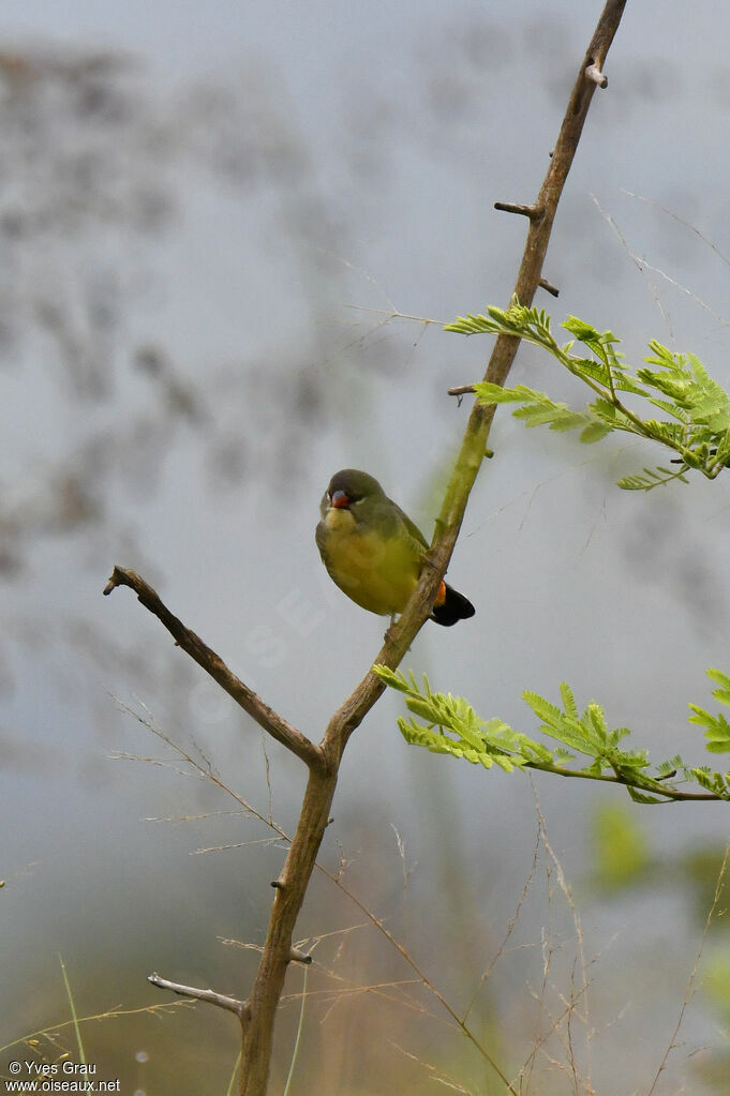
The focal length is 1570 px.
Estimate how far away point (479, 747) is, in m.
0.513
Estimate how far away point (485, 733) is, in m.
0.518
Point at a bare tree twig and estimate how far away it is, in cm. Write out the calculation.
Pixel: (397, 636)
Edge pixels: (243, 1090), (612, 0)
Size in pixels = √((612 − 243)² + (1090 − 0)²) = 1151 px
Actual size ≈ 46.3 cm
Depth = focal length × actual size / size in pixels = 1570 × 46.3 / 1151 = 63.2 cm
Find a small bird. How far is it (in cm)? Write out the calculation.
Pixel: (377, 550)
Edge pixels: (327, 489), (446, 626)
Size in pixels = √((446 − 327)² + (626 − 489)²) = 181 px
Actual size ≈ 8.8 cm
Depth = focal length × actual size / size in pixels = 1570 × 8.8 / 181 = 76.3 cm
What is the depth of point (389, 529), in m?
0.753
